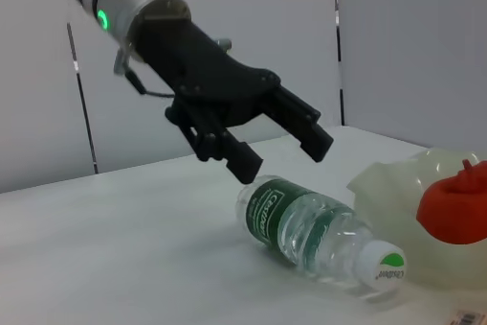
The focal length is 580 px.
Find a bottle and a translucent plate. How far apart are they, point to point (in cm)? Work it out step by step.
Bottle: pixel (319, 232), depth ≈ 43.5 cm
Translucent plate: pixel (388, 189), depth ≈ 51.6 cm
Gap across the image ≈ 8.1 cm
Depth gap = 51.6 − 43.5 = 8.1 cm
Distance = √(gap across the image² + depth gap²) = √(8.1² + 8.1²) = 11.5 cm
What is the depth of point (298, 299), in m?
0.43
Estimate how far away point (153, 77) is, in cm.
85.9
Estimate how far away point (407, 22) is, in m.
0.76
